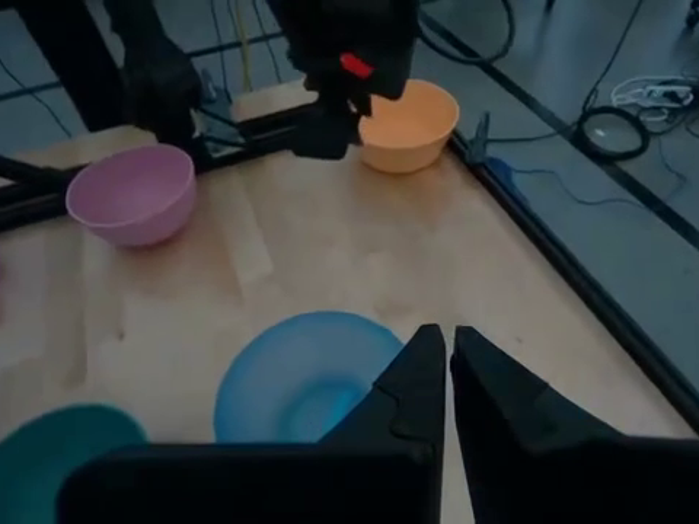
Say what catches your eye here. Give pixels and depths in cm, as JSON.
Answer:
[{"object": "table", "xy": [439, 270], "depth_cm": 55.5}]

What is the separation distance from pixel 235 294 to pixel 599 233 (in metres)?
1.400

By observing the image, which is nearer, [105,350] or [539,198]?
[105,350]

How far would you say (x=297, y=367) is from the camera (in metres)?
0.433

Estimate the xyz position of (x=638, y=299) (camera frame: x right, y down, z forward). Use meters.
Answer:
(0.883, 0.113, 1.367)

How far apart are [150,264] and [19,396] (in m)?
0.190

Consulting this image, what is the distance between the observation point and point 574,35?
2.459 meters

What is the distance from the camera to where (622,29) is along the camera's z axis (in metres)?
2.456

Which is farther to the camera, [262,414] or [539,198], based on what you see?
[539,198]

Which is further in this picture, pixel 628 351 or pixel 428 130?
pixel 428 130

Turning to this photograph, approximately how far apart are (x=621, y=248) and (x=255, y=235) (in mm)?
1345

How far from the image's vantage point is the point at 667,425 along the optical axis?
0.408 meters

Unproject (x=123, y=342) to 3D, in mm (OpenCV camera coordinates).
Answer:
(-244, 88, 536)

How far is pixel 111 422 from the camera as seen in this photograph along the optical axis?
0.409 m

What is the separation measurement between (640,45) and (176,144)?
101.88 inches

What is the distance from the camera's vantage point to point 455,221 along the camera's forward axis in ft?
1.978

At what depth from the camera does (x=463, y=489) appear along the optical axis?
0.398 meters

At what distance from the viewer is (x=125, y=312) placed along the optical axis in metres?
0.563
